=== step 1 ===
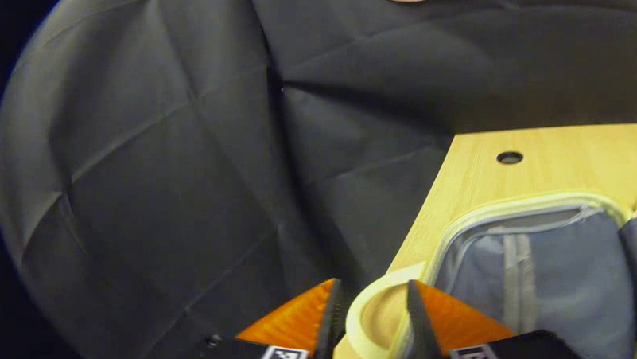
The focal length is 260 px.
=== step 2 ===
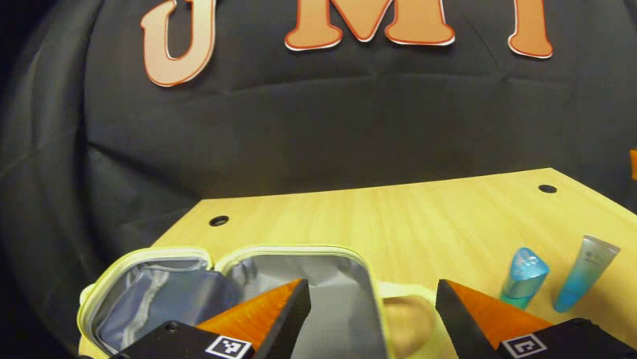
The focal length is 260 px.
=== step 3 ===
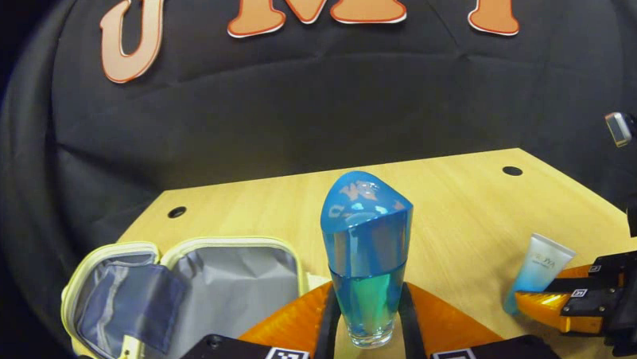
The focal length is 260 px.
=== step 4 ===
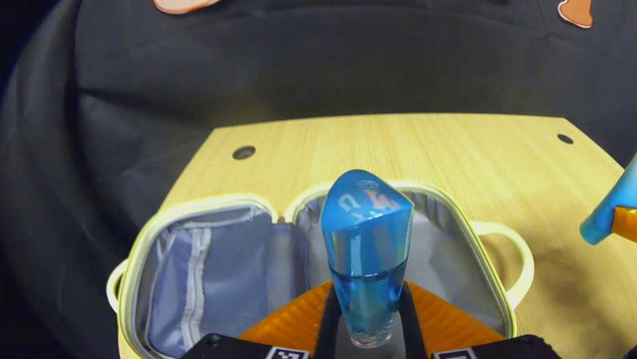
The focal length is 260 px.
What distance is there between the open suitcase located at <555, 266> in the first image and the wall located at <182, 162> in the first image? 655mm
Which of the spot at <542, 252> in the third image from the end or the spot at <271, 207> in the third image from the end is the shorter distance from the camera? Should be the spot at <542, 252> in the third image from the end.
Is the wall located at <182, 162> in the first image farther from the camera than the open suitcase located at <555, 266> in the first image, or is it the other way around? The wall is deeper.
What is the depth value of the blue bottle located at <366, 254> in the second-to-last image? Maybe 85mm.
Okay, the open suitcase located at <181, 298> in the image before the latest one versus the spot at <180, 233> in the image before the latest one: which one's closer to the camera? That's the open suitcase located at <181, 298> in the image before the latest one.
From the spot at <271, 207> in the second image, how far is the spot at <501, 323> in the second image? Roughly 640mm in a straight line.
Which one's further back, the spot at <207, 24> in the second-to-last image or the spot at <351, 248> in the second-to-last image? Looks like the spot at <207, 24> in the second-to-last image.
